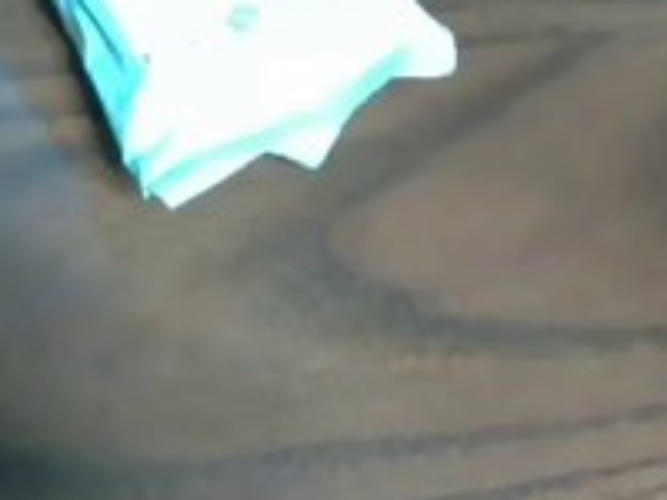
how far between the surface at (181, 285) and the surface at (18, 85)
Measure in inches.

2.1 in

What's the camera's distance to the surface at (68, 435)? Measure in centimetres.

19.6 cm

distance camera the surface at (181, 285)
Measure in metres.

0.216 m

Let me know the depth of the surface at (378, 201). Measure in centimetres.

24.2 cm

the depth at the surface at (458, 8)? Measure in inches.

10.7 in

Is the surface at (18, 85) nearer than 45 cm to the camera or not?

Yes

